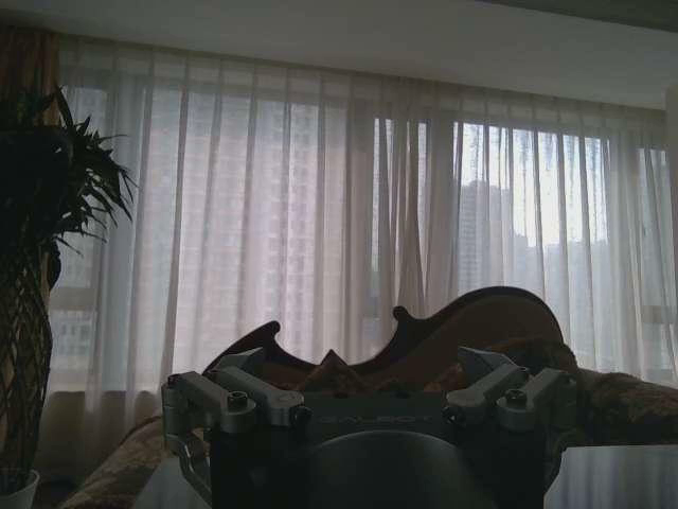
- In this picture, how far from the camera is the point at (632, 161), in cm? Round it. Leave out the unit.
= 282
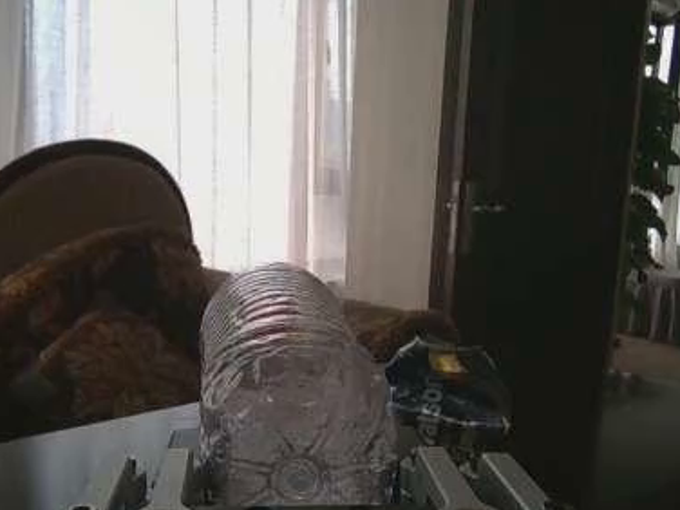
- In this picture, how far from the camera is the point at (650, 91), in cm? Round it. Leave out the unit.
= 341
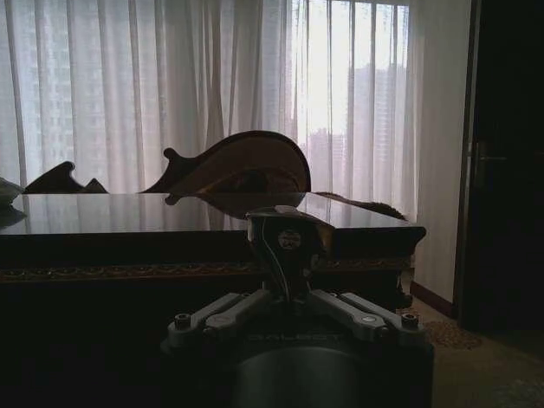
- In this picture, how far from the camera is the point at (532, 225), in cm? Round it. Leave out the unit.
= 174
